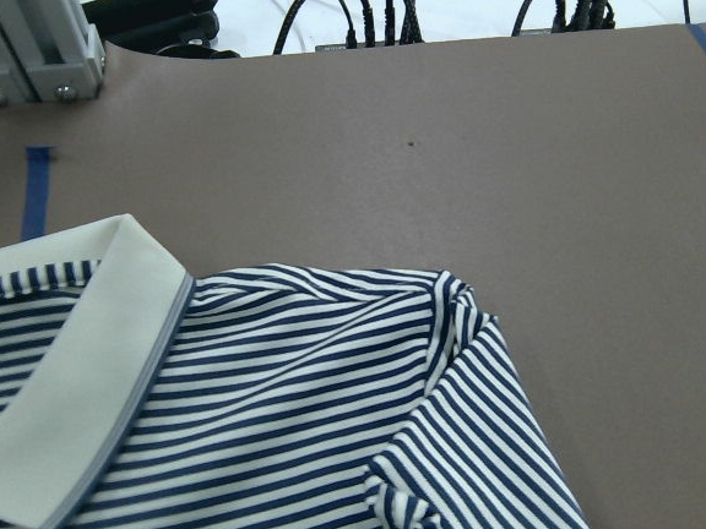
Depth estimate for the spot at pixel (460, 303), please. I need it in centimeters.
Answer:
24 centimeters
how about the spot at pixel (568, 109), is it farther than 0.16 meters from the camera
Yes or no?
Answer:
yes
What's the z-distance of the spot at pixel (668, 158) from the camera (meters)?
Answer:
0.31 meters
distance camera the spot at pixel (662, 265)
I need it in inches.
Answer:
11 inches
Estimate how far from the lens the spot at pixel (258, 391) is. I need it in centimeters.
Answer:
23 centimeters
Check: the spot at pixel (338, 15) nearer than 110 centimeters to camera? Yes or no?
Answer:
yes
